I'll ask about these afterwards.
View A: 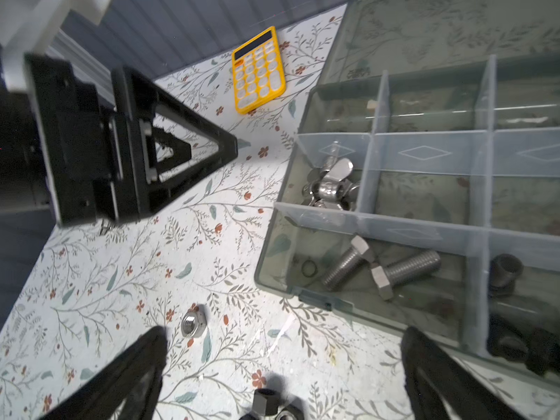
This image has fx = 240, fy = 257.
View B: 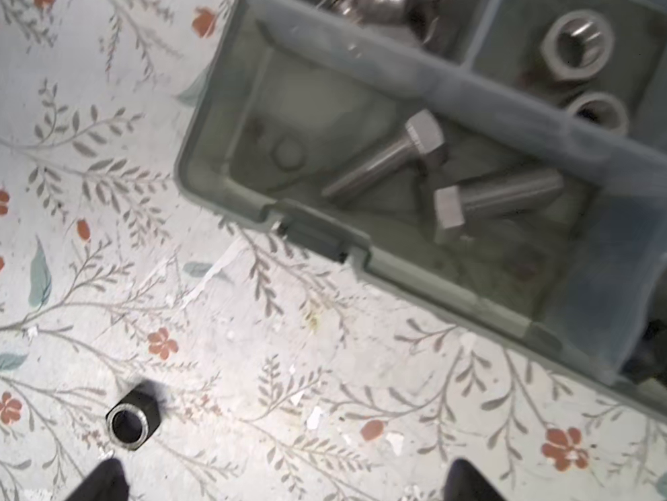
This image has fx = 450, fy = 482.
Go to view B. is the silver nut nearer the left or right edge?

right

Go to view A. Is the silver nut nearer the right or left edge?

left

